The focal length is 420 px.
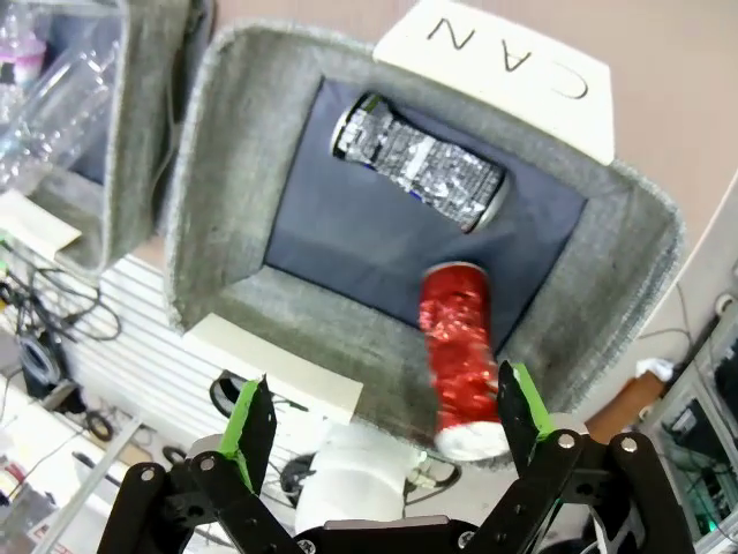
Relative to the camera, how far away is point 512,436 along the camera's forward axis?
120mm

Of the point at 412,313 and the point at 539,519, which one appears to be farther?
the point at 412,313

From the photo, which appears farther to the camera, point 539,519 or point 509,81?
point 509,81

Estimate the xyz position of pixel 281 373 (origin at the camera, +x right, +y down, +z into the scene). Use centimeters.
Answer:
(-6.6, 6.3, 28.7)

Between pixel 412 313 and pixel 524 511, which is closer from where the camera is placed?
pixel 524 511

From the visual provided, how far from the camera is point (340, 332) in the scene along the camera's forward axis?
0.342m

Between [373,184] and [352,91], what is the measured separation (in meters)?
0.069

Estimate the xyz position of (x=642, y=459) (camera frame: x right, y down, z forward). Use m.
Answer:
(0.065, 0.043, 0.081)

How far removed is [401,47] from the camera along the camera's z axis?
0.572 ft

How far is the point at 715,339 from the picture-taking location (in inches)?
41.67

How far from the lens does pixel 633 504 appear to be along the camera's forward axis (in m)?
0.072

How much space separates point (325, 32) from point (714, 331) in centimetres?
149.1

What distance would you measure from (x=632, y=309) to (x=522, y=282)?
0.099m

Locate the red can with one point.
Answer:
(461, 358)

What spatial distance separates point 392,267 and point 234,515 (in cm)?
25.7

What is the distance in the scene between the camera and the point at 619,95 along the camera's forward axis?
236 mm

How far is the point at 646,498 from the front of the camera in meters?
0.071

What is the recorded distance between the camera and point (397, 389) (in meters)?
0.328
